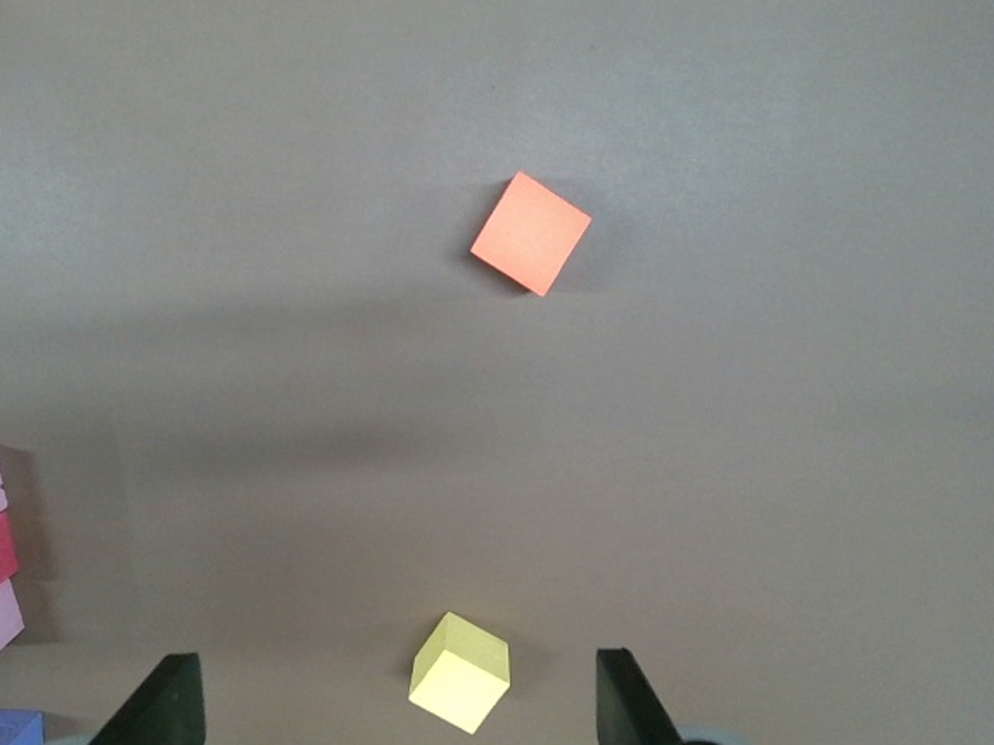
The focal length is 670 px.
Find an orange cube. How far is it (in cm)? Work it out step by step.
Position in the image: (531, 232)
Edge pixels: (504, 275), (555, 194)
Size in pixels = sqrt((555 - 504)^2 + (275 - 194)^2) = 96 px
True size ≈ 6.4 cm
Depth = focal length * true size / size in pixels = 670 * 6.4 / 96 = 44.7 cm
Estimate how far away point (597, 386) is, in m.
0.538
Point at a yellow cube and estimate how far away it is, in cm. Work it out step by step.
Position in the image: (462, 673)
Edge pixels: (436, 717), (485, 631)
Size in pixels = sqrt((485 - 436)^2 + (717 - 631)^2) = 99 px
True size ≈ 8.2 cm
Depth = focal length * true size / size in pixels = 670 * 8.2 / 99 = 55.5 cm
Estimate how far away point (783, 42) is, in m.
0.465
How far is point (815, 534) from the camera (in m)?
0.565
